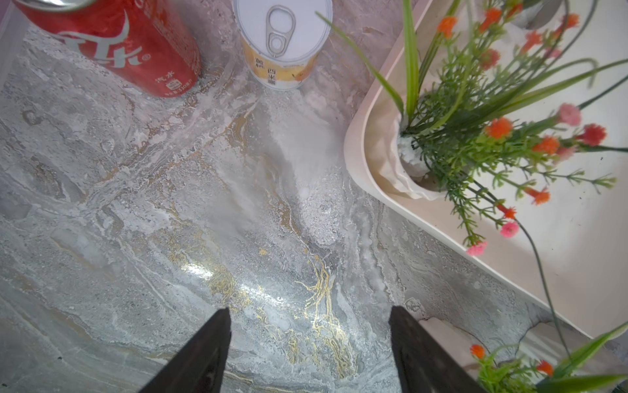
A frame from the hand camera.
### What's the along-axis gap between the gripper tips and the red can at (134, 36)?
0.08 m from the fingertips.

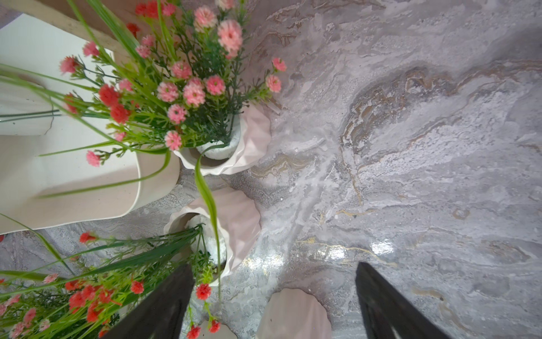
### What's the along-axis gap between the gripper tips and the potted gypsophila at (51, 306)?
0.04 m from the fingertips.

